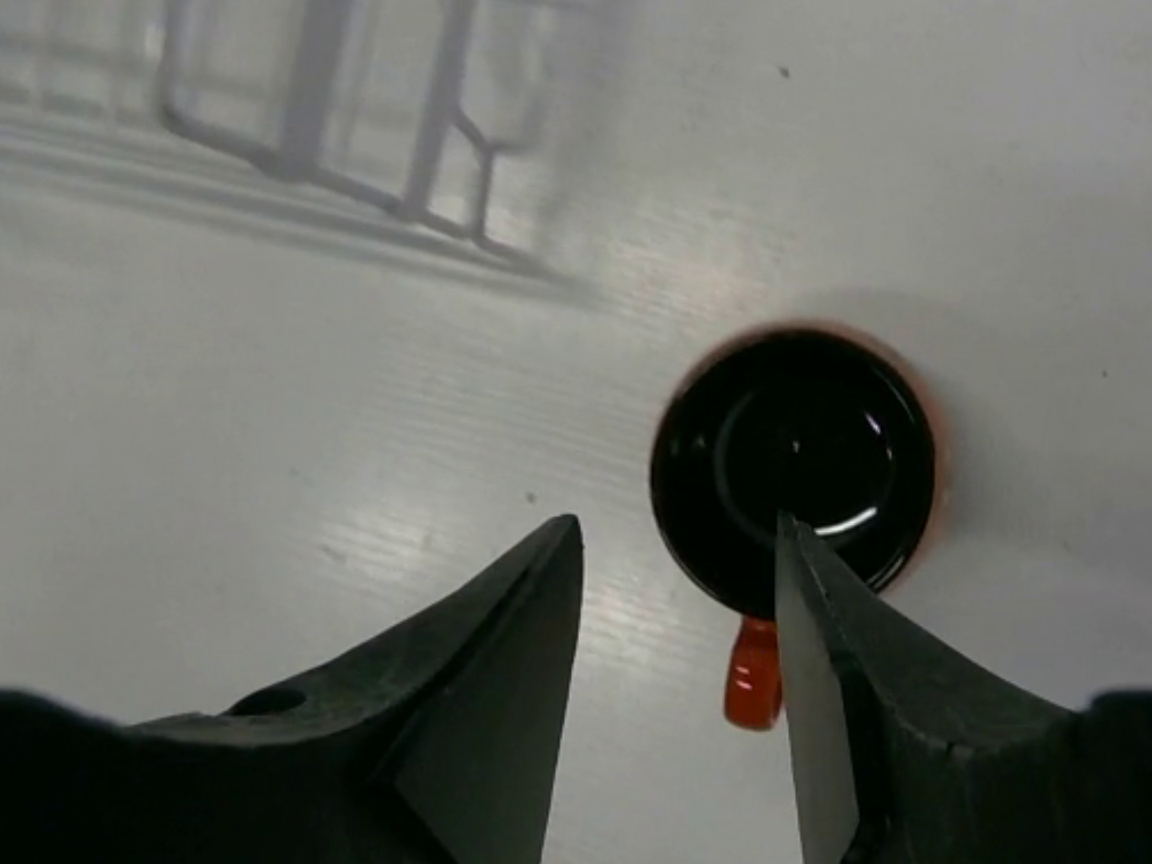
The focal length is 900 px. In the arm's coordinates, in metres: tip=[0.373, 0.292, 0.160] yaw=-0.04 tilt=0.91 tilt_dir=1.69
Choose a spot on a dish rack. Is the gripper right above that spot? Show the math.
Dish rack: pixel (355, 40)
Where the gripper would land: (770, 500)
Error right in the picture ~ -0.148 m
Error up in the picture ~ 0.158 m
Picture right, in the arm's axes = (cos(yaw), sin(yaw)) = (cos(-0.04), sin(-0.04)) = (0.999, -0.040)
Picture up, in the arm's axes = (-sin(yaw), cos(yaw)) = (0.040, 0.999)
Move = error right * picture right + error up * picture up = -0.148 * (0.999, -0.040) + 0.158 * (0.040, 0.999) = (-0.142, 0.164) m
Target = tip + move = (0.373, 0.292) + (-0.142, 0.164) = (0.231, 0.456) m
Distance to move = sqrt((-0.142)**2 + 0.164**2) = 0.217 m
Lined up (within 0.02 m)? 0.217 >= 0.02, so no
